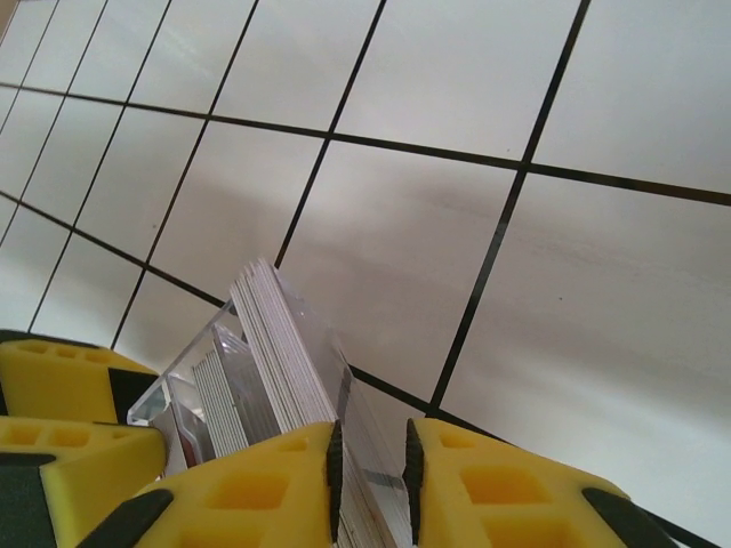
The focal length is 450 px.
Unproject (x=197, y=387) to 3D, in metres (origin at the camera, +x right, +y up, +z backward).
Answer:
(-0.055, -0.035, -0.146)

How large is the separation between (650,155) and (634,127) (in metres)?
0.013

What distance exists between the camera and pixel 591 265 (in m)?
0.155

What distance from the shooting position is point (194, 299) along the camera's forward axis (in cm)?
24.7

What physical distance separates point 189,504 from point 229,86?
0.880 ft

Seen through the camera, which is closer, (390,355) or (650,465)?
(650,465)

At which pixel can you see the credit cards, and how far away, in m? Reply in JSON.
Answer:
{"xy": [274, 343], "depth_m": 0.116}

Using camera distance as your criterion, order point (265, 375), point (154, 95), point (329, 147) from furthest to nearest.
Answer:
point (154, 95) > point (329, 147) > point (265, 375)

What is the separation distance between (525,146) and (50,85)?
434 millimetres

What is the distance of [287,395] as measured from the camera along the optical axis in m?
0.110

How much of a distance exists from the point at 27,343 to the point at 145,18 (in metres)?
0.285

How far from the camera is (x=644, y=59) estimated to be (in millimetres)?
161

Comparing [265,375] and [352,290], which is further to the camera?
[352,290]

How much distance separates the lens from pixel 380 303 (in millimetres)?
191

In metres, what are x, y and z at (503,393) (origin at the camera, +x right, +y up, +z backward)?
(0.049, -0.040, -0.159)

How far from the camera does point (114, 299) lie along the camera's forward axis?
0.283 metres

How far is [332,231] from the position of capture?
0.695 ft

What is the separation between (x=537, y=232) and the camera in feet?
0.544
